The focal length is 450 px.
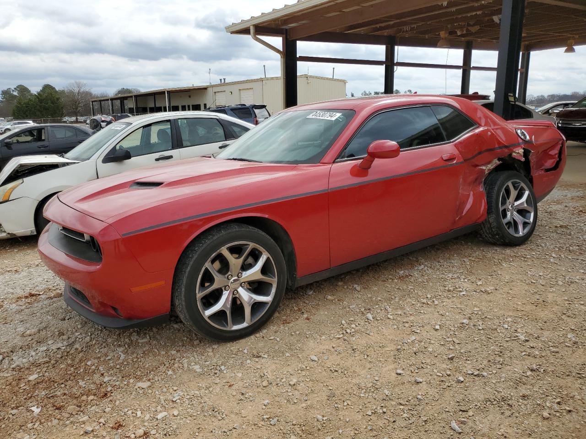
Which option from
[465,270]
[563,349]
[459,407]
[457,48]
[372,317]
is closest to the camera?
[459,407]

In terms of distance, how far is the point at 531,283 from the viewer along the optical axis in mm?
3650

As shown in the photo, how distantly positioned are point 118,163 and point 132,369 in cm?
381

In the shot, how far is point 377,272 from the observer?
398 cm

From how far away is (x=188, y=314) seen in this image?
106 inches

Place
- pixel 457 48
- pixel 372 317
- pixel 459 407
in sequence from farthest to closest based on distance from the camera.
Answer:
pixel 457 48
pixel 372 317
pixel 459 407

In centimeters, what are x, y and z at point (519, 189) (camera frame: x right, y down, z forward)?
(230, -30, 452)

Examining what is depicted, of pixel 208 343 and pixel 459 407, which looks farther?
pixel 208 343

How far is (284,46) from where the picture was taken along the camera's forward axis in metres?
12.5

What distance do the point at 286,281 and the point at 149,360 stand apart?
39.9 inches

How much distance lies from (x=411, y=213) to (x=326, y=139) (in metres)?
0.94

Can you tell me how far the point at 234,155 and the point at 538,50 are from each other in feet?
59.8

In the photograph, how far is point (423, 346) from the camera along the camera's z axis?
2799 millimetres

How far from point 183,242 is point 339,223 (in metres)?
1.15

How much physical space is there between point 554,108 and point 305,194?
19.7 meters

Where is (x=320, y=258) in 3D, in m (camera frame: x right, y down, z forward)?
(0.20, 0.28, 3.22)

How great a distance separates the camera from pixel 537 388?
7.75 feet

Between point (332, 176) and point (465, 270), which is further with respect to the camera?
point (465, 270)

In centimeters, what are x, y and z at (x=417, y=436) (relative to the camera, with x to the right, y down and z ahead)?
(58, 101, 209)

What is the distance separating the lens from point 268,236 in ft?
9.70

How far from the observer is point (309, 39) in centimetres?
1301

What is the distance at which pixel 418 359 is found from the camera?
2.67 m

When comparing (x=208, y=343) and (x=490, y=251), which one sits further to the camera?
(x=490, y=251)
